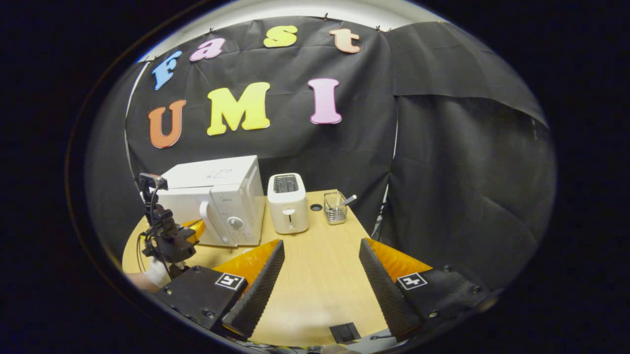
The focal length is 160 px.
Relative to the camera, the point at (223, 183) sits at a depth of 37.0 cm.
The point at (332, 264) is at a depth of 39.5 cm.
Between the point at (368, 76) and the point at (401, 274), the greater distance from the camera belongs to the point at (368, 76).
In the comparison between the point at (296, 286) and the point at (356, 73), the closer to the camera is the point at (296, 286).
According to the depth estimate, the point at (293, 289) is 30.9 cm from the camera.
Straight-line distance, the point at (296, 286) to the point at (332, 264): 13.1 cm.
